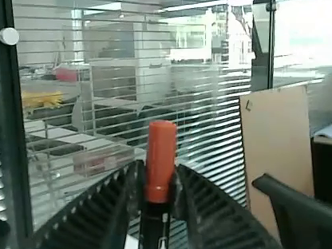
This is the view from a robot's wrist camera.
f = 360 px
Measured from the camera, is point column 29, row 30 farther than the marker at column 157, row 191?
yes
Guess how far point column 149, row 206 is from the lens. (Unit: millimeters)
Roughly 134 mm.
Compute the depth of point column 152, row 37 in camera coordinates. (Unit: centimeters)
Depth: 87.9 cm.
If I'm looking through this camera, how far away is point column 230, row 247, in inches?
3.6 in or so.
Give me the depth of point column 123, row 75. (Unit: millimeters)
Looks like 830 mm.
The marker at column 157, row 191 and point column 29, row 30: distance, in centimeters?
Around 61.2 cm.
